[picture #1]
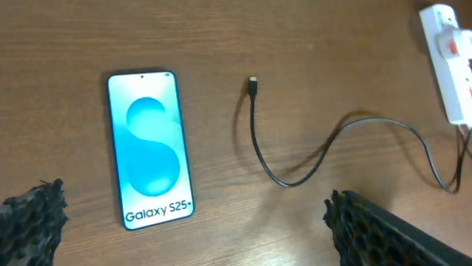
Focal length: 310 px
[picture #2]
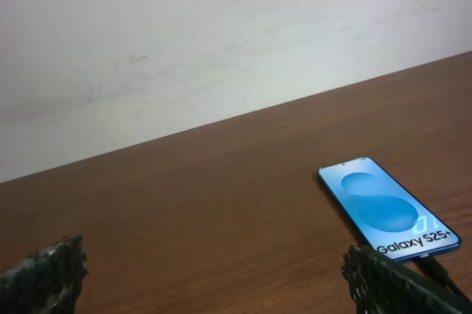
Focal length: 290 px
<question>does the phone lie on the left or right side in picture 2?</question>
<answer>right</answer>
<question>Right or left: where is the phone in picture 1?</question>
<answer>left</answer>
